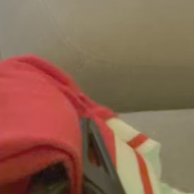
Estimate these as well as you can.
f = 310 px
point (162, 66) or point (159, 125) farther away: Point (162, 66).
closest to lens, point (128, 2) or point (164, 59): Point (164, 59).
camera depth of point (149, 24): 57.7 cm.
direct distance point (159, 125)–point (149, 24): 27.8 cm.
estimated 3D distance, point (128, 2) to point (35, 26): 20.0 cm.
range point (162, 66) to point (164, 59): 1.6 cm.
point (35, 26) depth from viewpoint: 55.0 cm.
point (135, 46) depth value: 50.8 cm.
